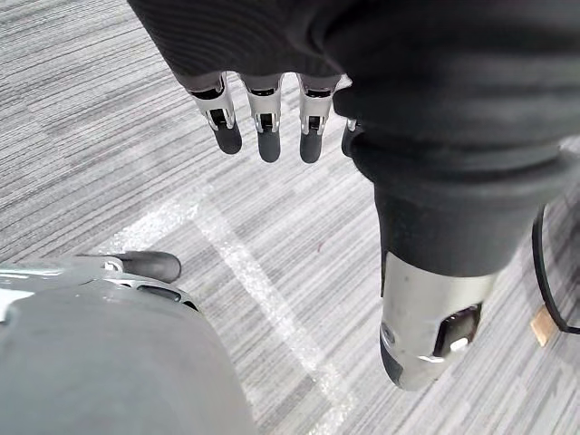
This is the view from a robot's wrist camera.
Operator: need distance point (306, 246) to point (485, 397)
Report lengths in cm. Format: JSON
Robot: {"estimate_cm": 71}
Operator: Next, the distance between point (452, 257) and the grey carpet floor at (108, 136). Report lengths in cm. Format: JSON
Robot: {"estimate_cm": 62}
